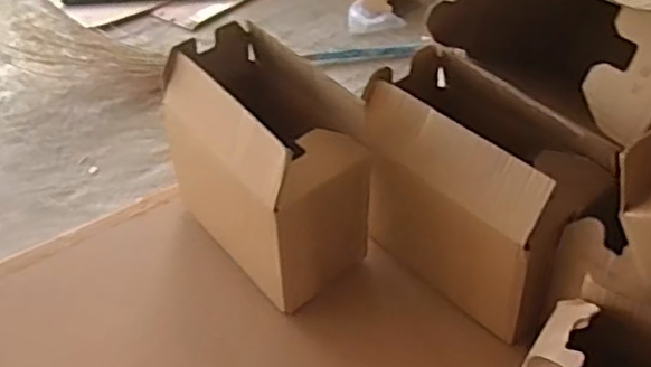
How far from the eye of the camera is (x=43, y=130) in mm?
2334

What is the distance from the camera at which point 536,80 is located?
0.87 metres

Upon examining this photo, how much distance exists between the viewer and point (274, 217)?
654mm

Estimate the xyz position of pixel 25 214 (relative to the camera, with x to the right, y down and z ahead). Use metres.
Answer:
(-0.860, 0.088, 1.976)

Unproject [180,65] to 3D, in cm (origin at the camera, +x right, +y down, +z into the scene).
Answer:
(-15.6, -12.7, 74.5)

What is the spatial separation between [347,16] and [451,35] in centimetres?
226.5

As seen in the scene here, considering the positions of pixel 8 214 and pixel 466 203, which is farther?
pixel 8 214

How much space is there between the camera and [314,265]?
2.459 ft

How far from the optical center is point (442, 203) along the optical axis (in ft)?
2.27

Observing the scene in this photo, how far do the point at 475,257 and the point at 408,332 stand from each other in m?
0.13

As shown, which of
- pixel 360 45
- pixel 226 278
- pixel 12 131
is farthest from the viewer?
pixel 360 45

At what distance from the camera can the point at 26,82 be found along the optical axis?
2.51m

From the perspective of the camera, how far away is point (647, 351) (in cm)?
50.4

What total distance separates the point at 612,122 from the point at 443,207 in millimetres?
187

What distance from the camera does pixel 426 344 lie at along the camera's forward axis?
75.2 centimetres

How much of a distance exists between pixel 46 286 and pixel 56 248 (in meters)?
0.06

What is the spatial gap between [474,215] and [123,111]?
1974mm

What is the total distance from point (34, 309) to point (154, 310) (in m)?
0.13

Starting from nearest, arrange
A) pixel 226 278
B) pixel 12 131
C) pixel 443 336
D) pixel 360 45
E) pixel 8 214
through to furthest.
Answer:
pixel 443 336 < pixel 226 278 < pixel 8 214 < pixel 12 131 < pixel 360 45

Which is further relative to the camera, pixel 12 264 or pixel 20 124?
pixel 20 124

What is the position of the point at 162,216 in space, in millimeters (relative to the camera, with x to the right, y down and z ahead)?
(-206, 42, 874)

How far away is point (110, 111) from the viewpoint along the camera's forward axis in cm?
243.0

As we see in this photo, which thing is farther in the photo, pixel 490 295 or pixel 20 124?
pixel 20 124
